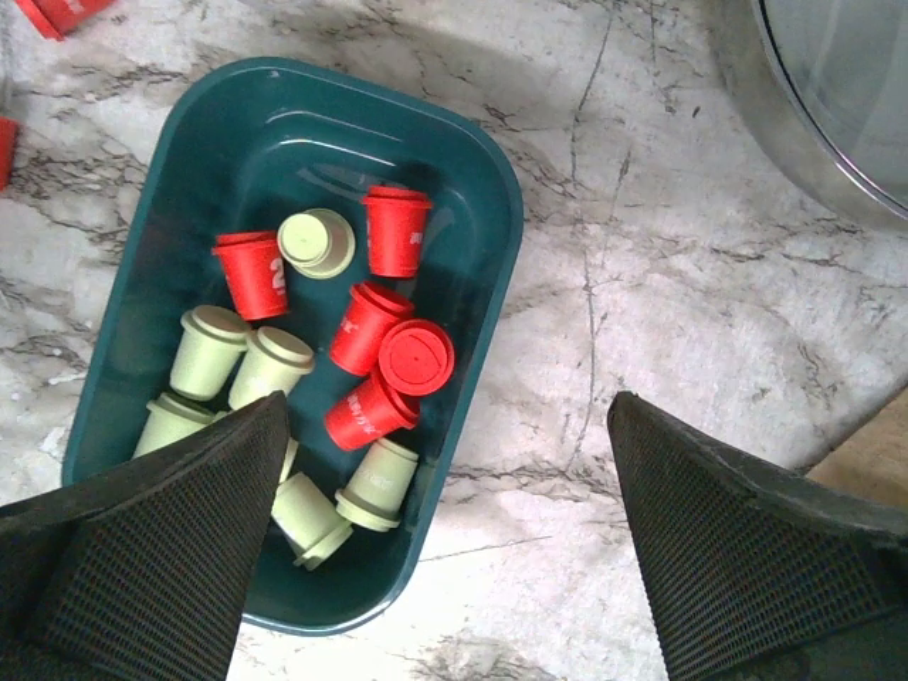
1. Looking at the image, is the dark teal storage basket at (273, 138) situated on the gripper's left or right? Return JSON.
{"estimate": "left"}
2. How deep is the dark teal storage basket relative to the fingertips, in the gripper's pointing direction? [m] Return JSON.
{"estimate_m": 0.192}
